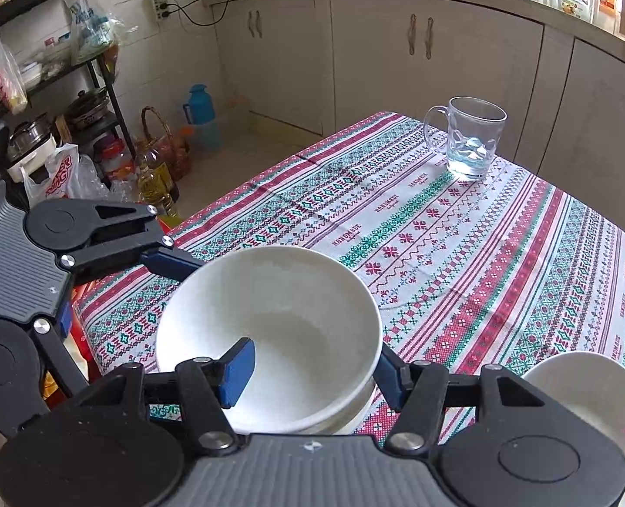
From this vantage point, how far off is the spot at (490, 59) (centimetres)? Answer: 69.5 centimetres
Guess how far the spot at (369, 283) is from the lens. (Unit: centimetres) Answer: 29.5 centimetres
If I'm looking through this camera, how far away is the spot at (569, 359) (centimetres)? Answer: 17.3 centimetres
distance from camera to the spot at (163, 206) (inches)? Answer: 45.7 inches
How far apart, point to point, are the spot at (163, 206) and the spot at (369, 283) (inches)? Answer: 43.0 inches
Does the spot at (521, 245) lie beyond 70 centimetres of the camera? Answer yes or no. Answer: No
